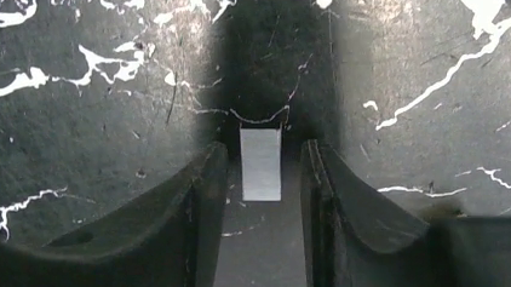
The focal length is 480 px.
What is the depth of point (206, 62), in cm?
14.3
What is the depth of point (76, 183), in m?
0.156
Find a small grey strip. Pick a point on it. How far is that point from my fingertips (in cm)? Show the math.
Where the fingertips would meet: pixel (264, 149), depth ≈ 14.9 cm
Small grey strip: pixel (260, 144), depth ≈ 15.2 cm
Forward = object depth − fingertip depth = 15.2 − 14.9 = 0.3 cm
Right of the fingertips ≈ -0.1 cm
Down from the fingertips ≈ -0.1 cm
Total distance = √(forward² + right² + down²) = √(0.3² + (-0.1)² + (-0.1)²) = 0.3 cm
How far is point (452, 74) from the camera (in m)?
0.144
